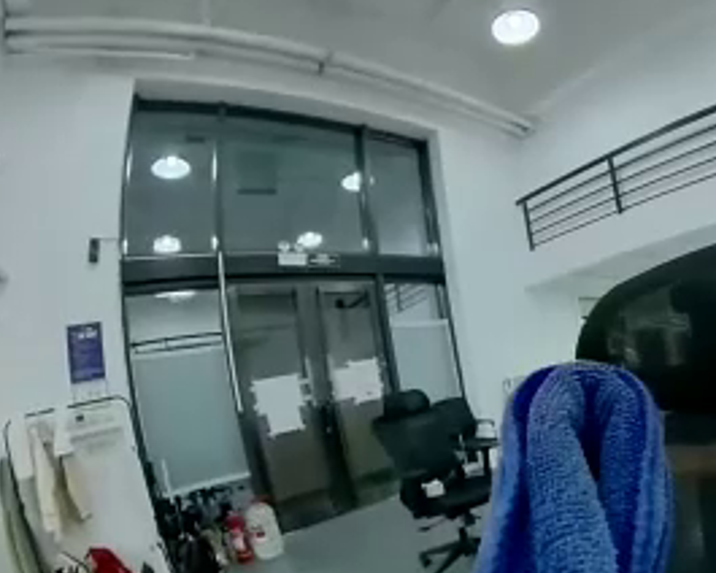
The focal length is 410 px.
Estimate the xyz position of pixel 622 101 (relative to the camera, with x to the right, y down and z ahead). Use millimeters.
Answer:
(2859, -2471, 4296)

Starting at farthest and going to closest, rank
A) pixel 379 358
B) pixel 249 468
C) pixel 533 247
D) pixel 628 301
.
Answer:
pixel 533 247
pixel 379 358
pixel 249 468
pixel 628 301

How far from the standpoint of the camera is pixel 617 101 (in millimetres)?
4371

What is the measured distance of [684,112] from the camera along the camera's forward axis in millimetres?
3525

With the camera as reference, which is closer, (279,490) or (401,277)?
(279,490)

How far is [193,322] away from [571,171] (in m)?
4.589

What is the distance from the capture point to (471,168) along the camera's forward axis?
218.07 inches

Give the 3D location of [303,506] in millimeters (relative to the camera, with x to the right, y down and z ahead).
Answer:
(-673, 2082, 3908)

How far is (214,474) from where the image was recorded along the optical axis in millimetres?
3747

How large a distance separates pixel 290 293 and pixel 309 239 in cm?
64.5

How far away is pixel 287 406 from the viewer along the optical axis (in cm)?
418.3

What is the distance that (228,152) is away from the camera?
187.46 inches

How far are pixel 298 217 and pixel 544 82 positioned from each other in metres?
3.675

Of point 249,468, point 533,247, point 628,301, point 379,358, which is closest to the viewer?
point 628,301

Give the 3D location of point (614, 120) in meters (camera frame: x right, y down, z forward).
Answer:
(2.816, -2.232, 4.380)

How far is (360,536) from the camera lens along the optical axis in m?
3.153

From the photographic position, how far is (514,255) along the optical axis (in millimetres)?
5467

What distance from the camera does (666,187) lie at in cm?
368.1

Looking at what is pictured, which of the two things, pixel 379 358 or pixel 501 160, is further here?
pixel 501 160

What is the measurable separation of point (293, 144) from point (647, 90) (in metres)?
4.037

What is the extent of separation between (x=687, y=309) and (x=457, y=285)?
476.3 centimetres

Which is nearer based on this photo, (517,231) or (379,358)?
(379,358)

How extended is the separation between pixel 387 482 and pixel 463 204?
11.550 ft
